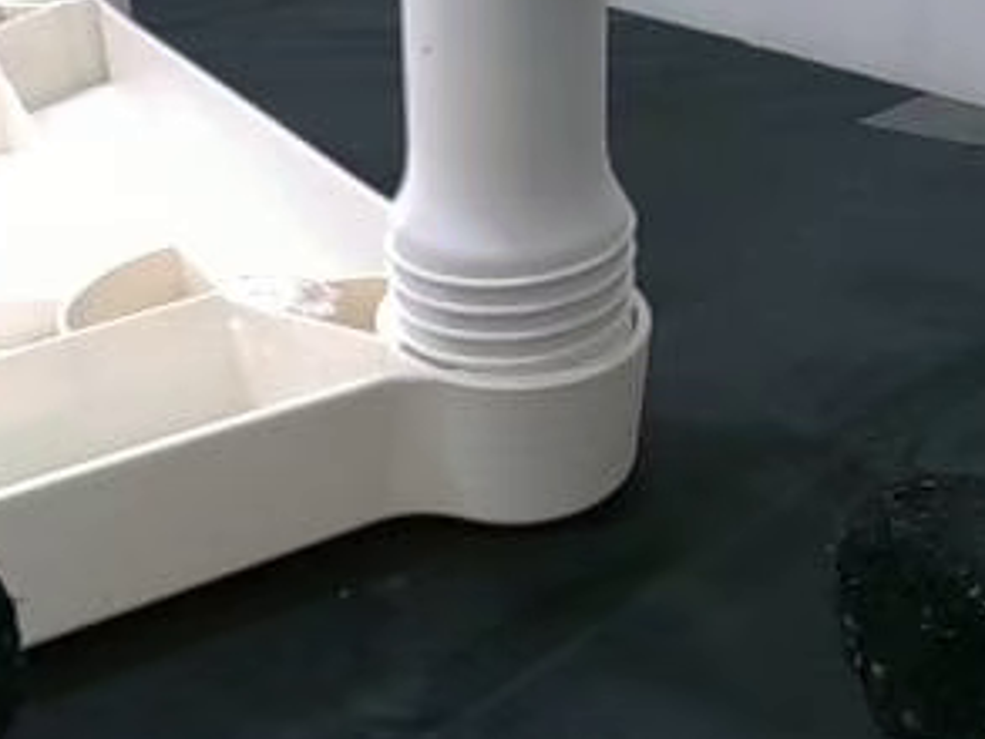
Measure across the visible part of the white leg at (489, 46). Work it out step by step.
Real size ≈ 3.7 cm
Endpoints: (406, 45), (604, 49)
Apparent size = √((604 - 406)² + (49 - 45)²) = 198 px
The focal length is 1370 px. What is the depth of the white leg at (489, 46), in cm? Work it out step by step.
Depth = focal length · real size / apparent size = 1370 · 3.7 / 198 = 25.6 cm
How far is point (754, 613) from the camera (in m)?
0.263
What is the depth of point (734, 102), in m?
0.487
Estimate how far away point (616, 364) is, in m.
0.275
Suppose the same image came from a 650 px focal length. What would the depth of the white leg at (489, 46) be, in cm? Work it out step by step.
Depth = focal length · real size / apparent size = 650 · 3.7 / 198 = 12.1 cm
